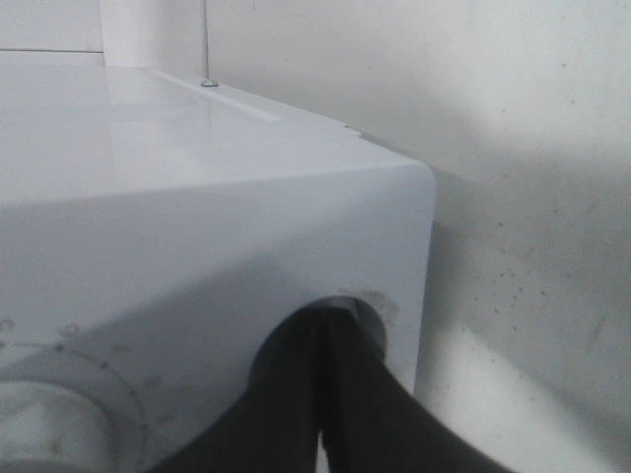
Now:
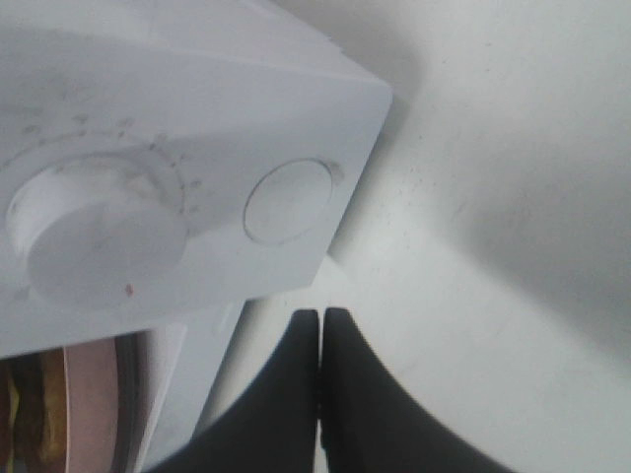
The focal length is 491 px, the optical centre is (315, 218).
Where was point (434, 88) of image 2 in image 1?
[499, 151]
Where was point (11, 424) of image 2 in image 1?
out of view
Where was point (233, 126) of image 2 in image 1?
[183, 286]
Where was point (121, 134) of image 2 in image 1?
out of view
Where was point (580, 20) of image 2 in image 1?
out of view
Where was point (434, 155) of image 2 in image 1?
[529, 247]
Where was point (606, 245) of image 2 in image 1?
out of view
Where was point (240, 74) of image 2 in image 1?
[166, 212]
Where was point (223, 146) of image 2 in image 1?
[177, 317]
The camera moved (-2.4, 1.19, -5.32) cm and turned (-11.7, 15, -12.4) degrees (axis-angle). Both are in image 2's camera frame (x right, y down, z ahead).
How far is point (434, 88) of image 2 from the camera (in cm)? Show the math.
In image 1: (499, 151)
Lens distortion: small
Without the rotation = (499, 151) rotated by (11.7, -15, 12.4) degrees = (388, 80)
Parallax in x = 388 - 434 = -46 px
Pixels from centre = 388 - 315 = 73 px
Depth = (focal length · move right - pixels from centre · move ahead) / parallax = (491 · (-2.4) - 73 · (-5.32)) / (-46) = (-1178.4 - (-388.36)) / (-46) = -790.04 / (-46) = 17.2 cm
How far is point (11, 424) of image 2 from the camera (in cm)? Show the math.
In image 1: out of view, so can't triangulate
Depth ≈ 29.5 cm
